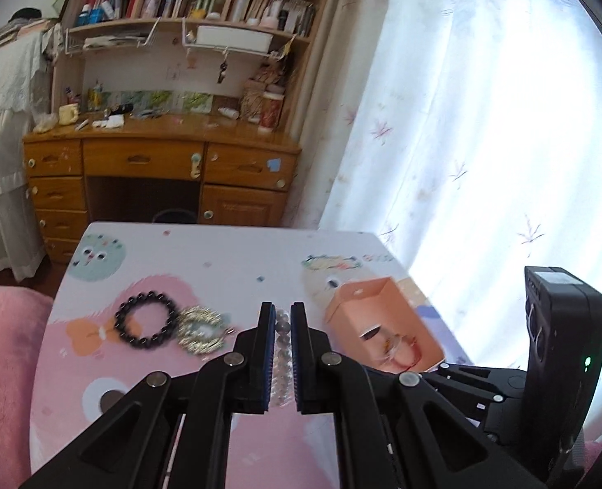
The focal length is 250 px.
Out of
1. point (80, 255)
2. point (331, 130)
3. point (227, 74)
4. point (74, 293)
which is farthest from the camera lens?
point (227, 74)

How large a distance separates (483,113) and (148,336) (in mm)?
681

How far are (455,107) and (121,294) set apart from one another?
0.669 metres

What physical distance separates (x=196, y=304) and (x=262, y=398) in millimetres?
304

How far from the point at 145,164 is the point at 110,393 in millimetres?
816

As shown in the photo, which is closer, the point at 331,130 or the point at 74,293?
the point at 74,293

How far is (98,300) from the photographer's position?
10.55 inches

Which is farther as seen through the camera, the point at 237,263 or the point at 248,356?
the point at 237,263

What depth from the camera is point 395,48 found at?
453mm

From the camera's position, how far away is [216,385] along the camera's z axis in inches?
2.46

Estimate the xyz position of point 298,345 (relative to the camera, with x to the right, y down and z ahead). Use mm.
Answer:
(-1, 37, 87)

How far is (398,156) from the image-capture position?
59.9 centimetres

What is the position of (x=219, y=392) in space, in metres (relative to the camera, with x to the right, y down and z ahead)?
(-0.022, 0.042, 0.060)

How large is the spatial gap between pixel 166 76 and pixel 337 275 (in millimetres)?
1314

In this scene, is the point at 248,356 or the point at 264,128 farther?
the point at 264,128

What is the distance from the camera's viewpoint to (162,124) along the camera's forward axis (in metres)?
0.801

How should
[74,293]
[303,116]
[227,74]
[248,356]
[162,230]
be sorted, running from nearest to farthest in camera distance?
[248,356] → [74,293] → [162,230] → [303,116] → [227,74]

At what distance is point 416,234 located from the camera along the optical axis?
0.525 m

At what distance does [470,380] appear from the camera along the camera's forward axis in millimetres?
125

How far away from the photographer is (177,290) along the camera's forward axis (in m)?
0.338

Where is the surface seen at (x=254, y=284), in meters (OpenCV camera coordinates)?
(-0.075, 0.065, 0.397)

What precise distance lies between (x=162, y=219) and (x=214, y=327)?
107.1 cm

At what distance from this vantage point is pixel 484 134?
37.3 centimetres
